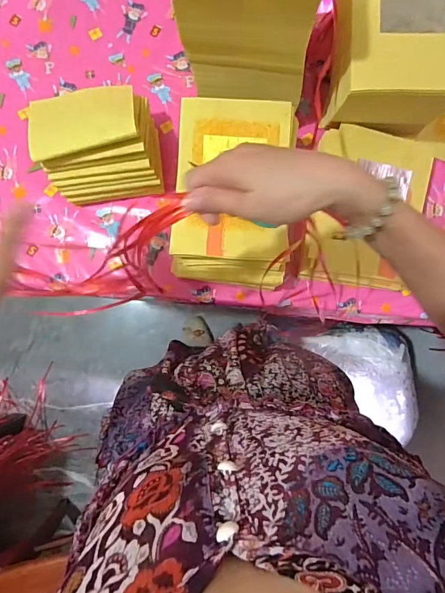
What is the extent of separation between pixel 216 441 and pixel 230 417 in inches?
1.49

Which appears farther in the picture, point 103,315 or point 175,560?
point 103,315

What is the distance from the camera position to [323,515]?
8.42 inches

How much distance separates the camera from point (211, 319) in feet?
4.50

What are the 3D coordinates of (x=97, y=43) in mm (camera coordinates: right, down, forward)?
(-222, -452, 679)

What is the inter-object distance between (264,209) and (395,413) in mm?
743

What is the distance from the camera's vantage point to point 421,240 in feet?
0.95

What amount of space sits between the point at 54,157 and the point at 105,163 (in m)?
0.07

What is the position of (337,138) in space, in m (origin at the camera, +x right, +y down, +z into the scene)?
(0.186, -0.256, 0.611)

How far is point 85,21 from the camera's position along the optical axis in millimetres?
680

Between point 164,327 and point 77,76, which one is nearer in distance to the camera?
point 77,76

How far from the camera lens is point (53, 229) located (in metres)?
0.66

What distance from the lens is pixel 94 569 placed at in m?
0.21

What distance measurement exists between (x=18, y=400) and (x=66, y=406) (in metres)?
0.16

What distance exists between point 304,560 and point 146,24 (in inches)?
31.72

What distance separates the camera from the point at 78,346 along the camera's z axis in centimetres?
139.9

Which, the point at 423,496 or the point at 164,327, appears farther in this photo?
the point at 164,327

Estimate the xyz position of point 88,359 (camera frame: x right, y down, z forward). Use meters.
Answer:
(-0.472, 0.221, 1.406)

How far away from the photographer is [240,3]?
40.8 cm

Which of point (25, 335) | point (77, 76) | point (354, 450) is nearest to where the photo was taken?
point (354, 450)

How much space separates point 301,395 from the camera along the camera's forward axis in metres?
0.45

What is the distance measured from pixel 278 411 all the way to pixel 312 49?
64.8 cm

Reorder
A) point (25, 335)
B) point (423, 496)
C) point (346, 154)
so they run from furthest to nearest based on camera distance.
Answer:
point (25, 335) > point (346, 154) > point (423, 496)
